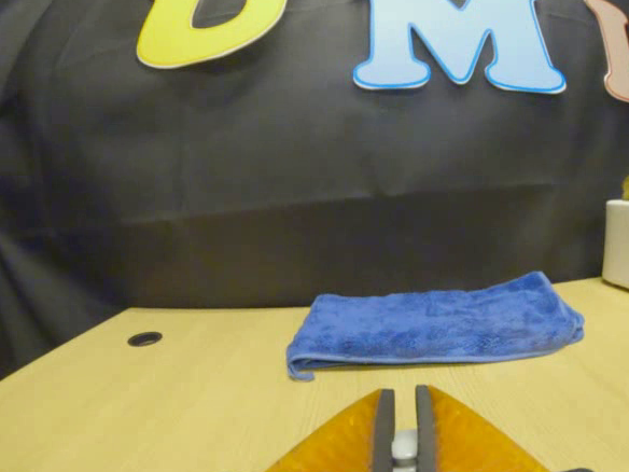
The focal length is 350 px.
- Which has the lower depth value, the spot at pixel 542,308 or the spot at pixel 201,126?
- The spot at pixel 542,308
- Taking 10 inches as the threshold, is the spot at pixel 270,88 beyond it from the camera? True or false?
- True
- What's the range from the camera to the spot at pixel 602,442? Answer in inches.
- Approx. 5.5 inches
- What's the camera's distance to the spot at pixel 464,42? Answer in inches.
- Approx. 18.9 inches
